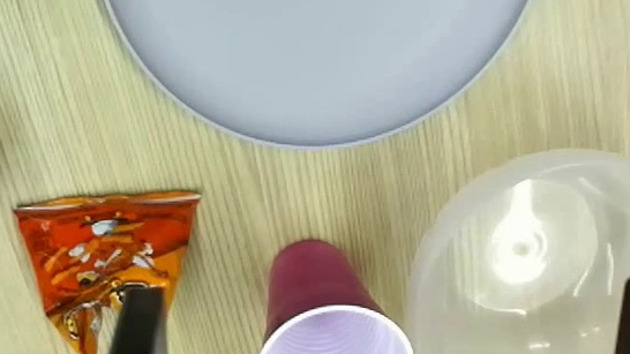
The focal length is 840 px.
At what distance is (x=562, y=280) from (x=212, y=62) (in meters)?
0.30

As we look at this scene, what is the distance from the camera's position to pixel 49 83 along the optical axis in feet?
1.70

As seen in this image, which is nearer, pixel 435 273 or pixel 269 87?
pixel 269 87

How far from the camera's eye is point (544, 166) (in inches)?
19.72

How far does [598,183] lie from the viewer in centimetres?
59.7

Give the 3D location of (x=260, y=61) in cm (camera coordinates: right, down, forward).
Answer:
(-3.5, -7.2, 52.7)

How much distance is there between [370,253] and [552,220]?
128mm

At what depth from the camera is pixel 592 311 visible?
0.62m

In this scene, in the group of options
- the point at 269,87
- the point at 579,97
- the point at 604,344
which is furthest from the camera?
the point at 604,344

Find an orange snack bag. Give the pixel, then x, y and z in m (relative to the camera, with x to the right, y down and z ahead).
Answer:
(112, 247), at (-0.129, 0.045, 0.524)

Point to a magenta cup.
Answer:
[323, 292]

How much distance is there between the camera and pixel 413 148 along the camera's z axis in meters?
0.57

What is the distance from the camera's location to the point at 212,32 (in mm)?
516

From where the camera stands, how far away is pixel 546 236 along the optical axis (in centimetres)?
61.0

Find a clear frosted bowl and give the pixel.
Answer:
[568, 300]

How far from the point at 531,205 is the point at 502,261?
1.78 inches

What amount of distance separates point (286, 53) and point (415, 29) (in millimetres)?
81

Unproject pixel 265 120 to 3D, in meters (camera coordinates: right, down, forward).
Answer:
(-0.032, -0.036, 0.538)

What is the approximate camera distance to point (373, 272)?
1.972ft

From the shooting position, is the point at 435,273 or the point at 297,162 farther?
the point at 435,273
